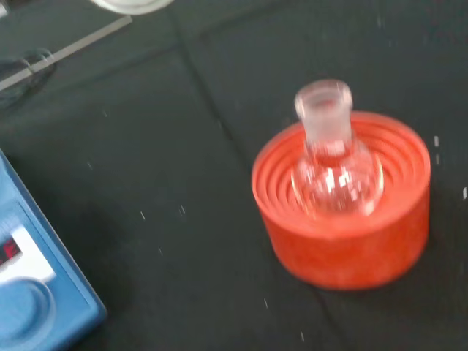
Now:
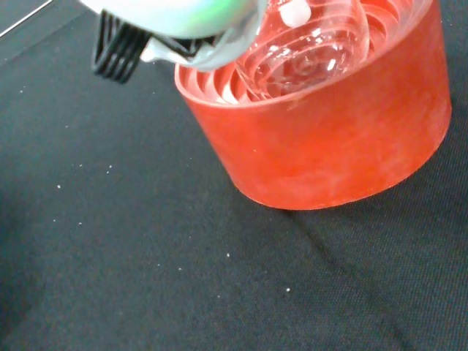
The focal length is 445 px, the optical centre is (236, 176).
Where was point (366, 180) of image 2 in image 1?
[363, 280]
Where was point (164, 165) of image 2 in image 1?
[224, 220]
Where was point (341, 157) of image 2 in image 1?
[350, 267]
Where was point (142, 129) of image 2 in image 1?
[208, 181]
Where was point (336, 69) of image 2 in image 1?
[358, 200]
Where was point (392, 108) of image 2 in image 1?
[386, 248]
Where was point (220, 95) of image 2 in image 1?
[278, 197]
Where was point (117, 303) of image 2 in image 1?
[188, 320]
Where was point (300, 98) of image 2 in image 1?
[333, 239]
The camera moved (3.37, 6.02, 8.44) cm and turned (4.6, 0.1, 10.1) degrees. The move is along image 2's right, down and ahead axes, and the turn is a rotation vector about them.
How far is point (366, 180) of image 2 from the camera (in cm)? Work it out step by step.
Match in image 1: (363, 280)
Lens distortion: small
With the camera's turn undone = (363, 280) rotated by (-4.6, -0.1, -10.1) degrees = (384, 294)
Parallax in y = 294 − 180 = 114 px
Pixels from centre = 294 − 176 = 118 px
Depth = (focal length × move down − pixels from centre × move ahead) ÷ parallax = (445 × 6.02 − 118 × 8.44) ÷ 114 = (2678.9 − 995.92) ÷ 114 = 1682.98 ÷ 114 = 14.8 cm
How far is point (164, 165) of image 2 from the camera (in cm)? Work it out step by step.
Match in image 1: (224, 220)
Lens distortion: small
With the camera's turn undone = (224, 220) rotated by (-4.6, -0.1, -10.1) degrees = (234, 258)
Parallax in y = 258 − 165 = 93 px
Pixels from centre = 258 − 176 = 82 px
Depth = (focal length × move down − pixels from centre × move ahead) ÷ parallax = (445 × 6.02 − 82 × 8.44) ÷ 93 = (2678.9 − 692.08) ÷ 93 = 1986.82 ÷ 93 = 21.4 cm
